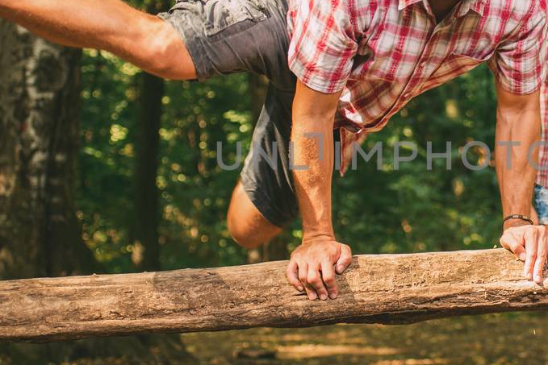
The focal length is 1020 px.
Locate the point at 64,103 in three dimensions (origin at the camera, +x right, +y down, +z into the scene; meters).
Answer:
(-1.25, -0.48, 6.32)

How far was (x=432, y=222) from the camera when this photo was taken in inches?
528

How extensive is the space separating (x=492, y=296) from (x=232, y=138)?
12.6 m

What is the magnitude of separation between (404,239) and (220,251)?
303 cm

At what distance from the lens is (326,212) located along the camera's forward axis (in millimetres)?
3286

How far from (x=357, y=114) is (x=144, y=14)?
0.82 metres

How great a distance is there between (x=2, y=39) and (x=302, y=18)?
3.51m

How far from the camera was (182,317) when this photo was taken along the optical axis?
308 cm

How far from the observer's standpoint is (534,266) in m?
3.00

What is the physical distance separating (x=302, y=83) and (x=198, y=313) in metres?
0.78

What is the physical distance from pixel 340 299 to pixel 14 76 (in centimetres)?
375

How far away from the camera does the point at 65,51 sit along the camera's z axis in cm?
630

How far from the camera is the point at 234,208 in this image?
4086mm

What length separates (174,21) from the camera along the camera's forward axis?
3415 millimetres

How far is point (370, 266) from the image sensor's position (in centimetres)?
305

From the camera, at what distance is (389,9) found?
10.3ft

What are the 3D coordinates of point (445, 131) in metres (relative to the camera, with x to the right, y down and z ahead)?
(2.79, -0.82, 16.29)

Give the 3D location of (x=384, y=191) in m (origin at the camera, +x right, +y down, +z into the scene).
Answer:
(1.65, 0.13, 15.08)
